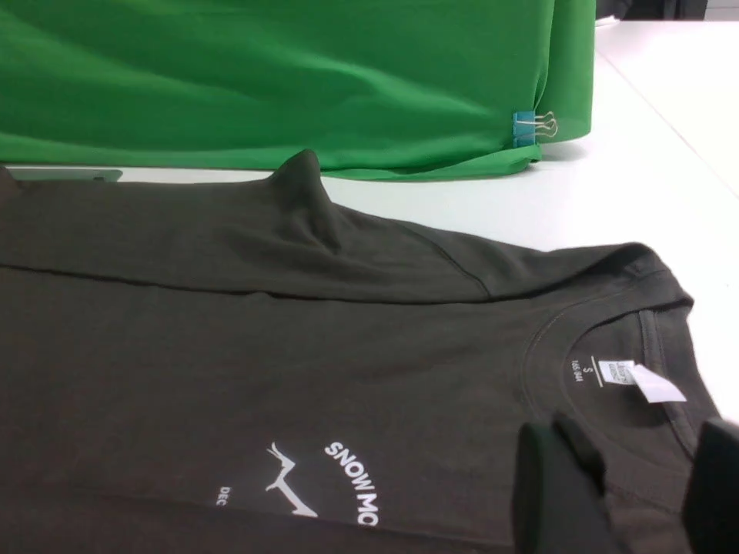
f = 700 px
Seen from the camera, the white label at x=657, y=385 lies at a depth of 15.2 in.
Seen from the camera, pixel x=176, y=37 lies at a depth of 25.1 in.
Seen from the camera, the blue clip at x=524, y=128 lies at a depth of 25.7 in.
